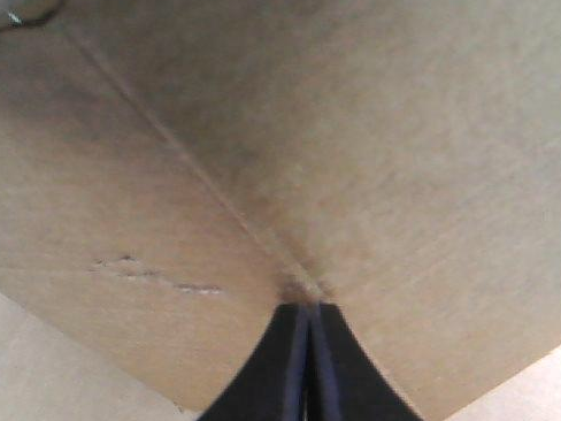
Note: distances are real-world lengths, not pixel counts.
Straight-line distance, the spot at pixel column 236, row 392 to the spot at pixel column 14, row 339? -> Approximately 27 cm
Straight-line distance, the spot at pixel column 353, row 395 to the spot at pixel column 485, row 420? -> Approximately 14 cm
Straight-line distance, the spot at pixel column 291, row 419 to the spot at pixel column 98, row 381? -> Approximately 23 cm
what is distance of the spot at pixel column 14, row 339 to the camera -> Approximately 32 cm
